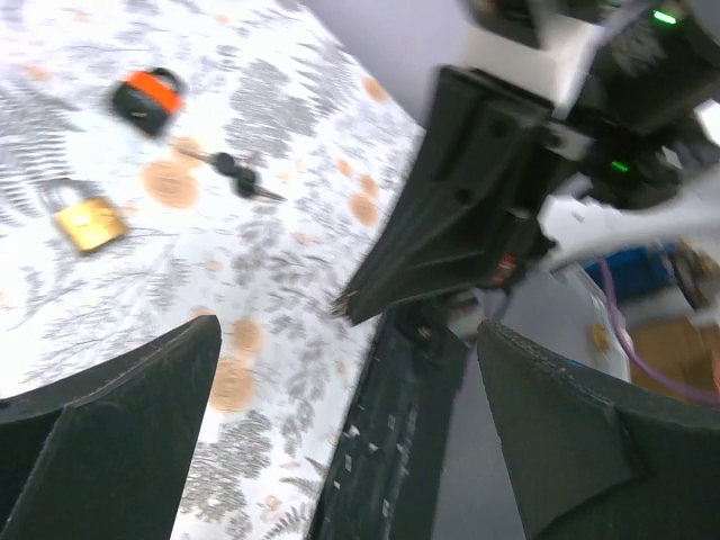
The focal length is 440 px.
Operator: If a horizontal line sweeps up the photo from its bottom edge, which would it touch first, the brass padlock near <89, 221> or the orange padlock near <149, 95>?
Robot: the brass padlock
Operator: Cropping away the upper part of the picture bit by bit, which of the brass padlock near <89, 221> or the orange padlock near <149, 95> is the last to remain?
Robot: the brass padlock
Operator: Dragging the orange padlock near <149, 95> to the right in the image: away from the centre or toward the centre?
Robot: toward the centre
